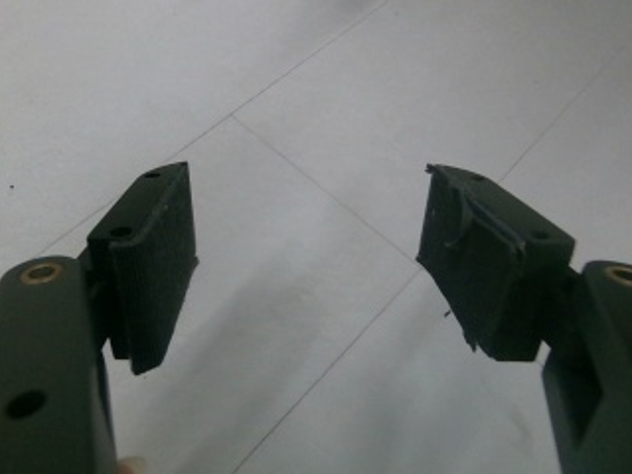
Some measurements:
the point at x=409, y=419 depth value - 11.9 cm
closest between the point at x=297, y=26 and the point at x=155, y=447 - The point at x=155, y=447
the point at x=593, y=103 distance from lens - 17.8 cm
